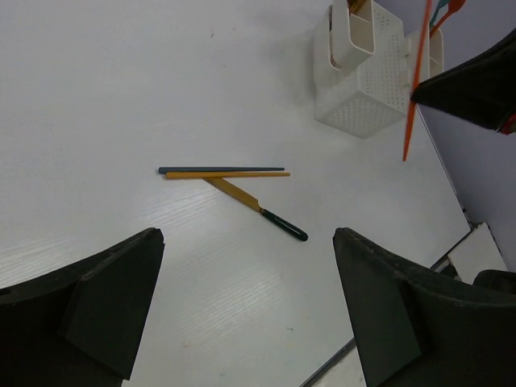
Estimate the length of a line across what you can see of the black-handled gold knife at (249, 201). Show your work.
Physical span ~ 16.2 cm
Endpoints: (213, 179), (307, 238)
Span in the image = sqrt((307 - 213)**2 + (238 - 179)**2) = 111 px
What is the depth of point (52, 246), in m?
0.31
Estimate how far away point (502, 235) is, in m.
0.72
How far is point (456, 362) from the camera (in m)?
0.06
